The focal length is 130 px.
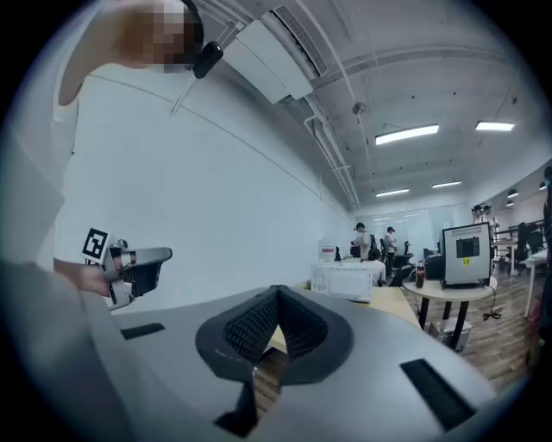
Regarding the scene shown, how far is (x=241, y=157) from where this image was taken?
110.3 centimetres

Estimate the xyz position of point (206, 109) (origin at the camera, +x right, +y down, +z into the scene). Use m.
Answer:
(-0.606, -0.948, 0.823)

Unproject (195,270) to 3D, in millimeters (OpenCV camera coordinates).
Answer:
(-521, 315, 714)

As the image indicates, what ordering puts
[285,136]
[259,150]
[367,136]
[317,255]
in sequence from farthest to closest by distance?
1. [367,136]
2. [317,255]
3. [285,136]
4. [259,150]

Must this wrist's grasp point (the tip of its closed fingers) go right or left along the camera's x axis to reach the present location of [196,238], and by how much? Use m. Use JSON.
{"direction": "left", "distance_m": 0.514}

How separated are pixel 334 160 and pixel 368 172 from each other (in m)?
3.008

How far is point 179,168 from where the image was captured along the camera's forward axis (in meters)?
0.686

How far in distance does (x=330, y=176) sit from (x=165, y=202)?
402.6 centimetres

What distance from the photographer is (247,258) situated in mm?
1055

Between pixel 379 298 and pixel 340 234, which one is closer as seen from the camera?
pixel 379 298

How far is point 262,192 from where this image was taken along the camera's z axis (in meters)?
1.286

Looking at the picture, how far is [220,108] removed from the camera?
943mm

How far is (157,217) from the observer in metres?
0.575

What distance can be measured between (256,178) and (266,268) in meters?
0.887

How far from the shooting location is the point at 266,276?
1.202 m

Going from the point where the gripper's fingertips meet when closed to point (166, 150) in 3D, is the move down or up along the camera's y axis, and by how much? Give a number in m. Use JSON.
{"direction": "up", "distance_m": 0.494}

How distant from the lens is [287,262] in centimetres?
151.1

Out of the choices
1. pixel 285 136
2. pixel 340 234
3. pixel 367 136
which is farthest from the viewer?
pixel 340 234

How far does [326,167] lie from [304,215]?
226.4 centimetres

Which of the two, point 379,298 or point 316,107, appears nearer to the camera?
point 379,298

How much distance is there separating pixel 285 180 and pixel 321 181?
1522 millimetres

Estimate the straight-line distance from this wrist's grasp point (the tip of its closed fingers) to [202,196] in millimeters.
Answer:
889

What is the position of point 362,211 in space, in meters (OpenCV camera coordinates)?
(3.687, -0.384, 5.088)

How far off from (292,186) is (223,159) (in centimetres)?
105.2

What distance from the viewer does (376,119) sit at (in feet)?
6.533

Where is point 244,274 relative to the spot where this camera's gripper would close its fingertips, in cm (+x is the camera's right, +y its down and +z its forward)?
(-26.8, 38.7, 90.6)

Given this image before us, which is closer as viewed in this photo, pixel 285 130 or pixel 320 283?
pixel 320 283
